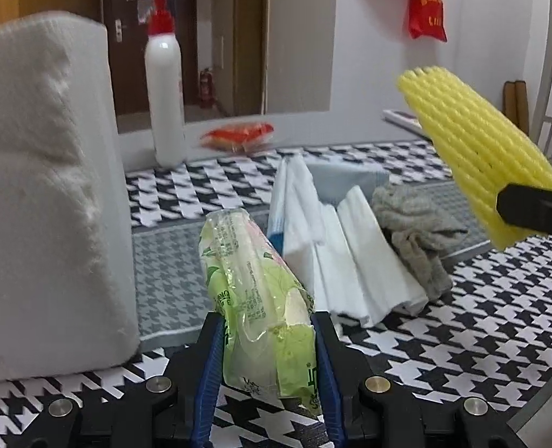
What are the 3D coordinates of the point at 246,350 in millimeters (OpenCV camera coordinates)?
(-9, 41, 103)

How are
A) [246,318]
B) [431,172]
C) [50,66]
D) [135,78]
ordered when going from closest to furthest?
[50,66] < [246,318] < [431,172] < [135,78]

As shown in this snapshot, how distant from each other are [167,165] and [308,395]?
1.001 ft

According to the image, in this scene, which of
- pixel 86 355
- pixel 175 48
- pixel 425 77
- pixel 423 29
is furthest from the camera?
pixel 423 29

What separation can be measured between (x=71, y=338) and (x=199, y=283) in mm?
93

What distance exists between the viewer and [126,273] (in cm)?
16.6

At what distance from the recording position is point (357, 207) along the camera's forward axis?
0.245 meters

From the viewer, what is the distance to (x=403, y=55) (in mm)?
1341

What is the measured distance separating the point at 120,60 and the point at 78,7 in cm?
136.2

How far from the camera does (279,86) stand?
184.4 centimetres

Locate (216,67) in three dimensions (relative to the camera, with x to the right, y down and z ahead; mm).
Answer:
(-622, -1664, 3218)

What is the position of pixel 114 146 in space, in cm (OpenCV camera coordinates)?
(-11.1, -5.5, 20.6)

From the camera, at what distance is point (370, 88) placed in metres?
1.385

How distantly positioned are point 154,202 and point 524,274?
1.087 ft

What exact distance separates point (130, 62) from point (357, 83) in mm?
2857

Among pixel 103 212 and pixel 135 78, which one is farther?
pixel 135 78

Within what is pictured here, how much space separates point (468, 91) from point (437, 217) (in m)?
0.102

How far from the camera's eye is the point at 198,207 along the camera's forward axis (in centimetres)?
28.4

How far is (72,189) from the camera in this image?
0.098m

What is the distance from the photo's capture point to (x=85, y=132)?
10.6cm

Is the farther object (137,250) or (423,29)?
(423,29)

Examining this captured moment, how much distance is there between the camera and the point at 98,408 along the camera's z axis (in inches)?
2.73

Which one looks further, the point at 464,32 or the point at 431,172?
the point at 464,32
